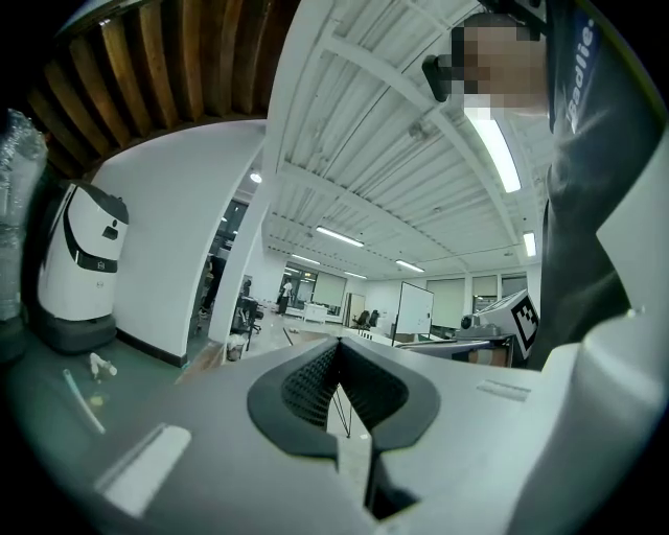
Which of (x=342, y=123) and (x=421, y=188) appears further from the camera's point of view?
(x=421, y=188)

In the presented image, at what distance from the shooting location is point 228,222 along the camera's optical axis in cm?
680.0

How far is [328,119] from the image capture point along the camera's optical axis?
1.358 m

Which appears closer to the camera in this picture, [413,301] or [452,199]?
[452,199]

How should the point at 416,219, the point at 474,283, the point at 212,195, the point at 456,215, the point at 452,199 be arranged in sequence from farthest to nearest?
1. the point at 474,283
2. the point at 416,219
3. the point at 456,215
4. the point at 452,199
5. the point at 212,195

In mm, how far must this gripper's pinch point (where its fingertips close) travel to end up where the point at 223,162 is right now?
1820

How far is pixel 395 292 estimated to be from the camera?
18.970 ft

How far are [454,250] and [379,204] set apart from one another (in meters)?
2.469

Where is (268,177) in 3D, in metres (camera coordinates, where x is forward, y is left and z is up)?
(2.047, 1.023, 1.262)

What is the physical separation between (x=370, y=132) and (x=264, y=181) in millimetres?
1652

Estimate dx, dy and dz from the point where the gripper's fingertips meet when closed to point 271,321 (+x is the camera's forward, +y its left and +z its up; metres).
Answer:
(4.832, 2.263, -1.954)

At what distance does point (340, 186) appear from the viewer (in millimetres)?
2380

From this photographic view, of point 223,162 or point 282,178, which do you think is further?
point 282,178

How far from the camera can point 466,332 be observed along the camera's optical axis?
0.585 feet

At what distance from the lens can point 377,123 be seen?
1.302m

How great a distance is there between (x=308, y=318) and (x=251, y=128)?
6457 mm

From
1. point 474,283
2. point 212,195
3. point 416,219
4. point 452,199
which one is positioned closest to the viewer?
point 212,195

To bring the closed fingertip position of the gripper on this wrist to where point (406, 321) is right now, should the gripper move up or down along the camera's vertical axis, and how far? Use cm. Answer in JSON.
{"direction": "down", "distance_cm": 98.0}

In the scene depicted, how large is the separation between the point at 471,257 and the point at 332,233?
3.696 meters

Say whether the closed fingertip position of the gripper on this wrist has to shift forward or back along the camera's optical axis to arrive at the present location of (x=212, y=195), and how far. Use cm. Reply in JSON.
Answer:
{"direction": "forward", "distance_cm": 99.0}

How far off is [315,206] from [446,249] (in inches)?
132.69

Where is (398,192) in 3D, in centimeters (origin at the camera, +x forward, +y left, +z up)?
(226.0, -95.9, 109.5)

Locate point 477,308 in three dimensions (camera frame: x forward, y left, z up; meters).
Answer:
(3.651, -4.121, -1.372)

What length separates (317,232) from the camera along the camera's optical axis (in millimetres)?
4193

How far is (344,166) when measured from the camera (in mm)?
2002

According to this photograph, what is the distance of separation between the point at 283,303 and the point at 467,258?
6367 mm

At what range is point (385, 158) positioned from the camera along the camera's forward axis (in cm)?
168.2
